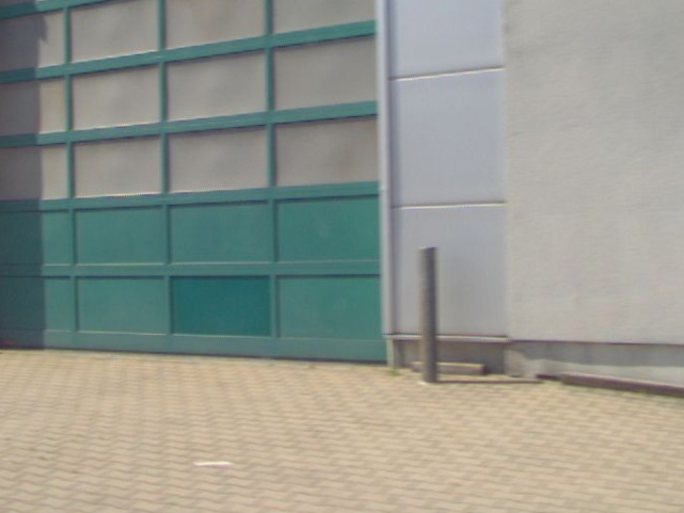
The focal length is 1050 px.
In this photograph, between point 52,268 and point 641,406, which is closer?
point 641,406

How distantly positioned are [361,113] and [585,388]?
286 centimetres

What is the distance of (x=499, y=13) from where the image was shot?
8.27 metres

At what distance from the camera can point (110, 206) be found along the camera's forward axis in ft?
33.4

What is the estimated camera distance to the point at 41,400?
798cm

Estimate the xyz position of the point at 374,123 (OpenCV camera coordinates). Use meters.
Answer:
(0.25, -1.08, 8.97)

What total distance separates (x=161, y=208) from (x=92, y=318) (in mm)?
1377

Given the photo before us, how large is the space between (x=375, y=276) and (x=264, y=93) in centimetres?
191

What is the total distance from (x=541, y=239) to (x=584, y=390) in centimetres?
115

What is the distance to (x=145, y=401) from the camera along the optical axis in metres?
7.87

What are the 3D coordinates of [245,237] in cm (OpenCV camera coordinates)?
(-90, -16, 955)

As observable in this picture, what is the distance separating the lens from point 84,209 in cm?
1034

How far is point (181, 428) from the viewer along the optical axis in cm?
696

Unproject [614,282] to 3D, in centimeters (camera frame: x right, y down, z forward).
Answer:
(196, 18, 793)

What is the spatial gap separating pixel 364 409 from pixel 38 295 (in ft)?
15.4

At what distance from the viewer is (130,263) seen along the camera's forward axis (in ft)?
33.2

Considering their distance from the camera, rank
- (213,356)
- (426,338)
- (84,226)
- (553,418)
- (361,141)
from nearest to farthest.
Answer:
(553,418)
(426,338)
(361,141)
(213,356)
(84,226)

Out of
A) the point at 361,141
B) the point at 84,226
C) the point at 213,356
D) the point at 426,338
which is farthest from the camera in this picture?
the point at 84,226

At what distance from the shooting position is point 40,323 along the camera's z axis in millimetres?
10636

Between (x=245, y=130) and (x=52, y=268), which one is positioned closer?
(x=245, y=130)

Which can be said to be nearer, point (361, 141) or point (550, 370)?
point (550, 370)

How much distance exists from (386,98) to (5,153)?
458 centimetres

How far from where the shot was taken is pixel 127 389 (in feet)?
27.3
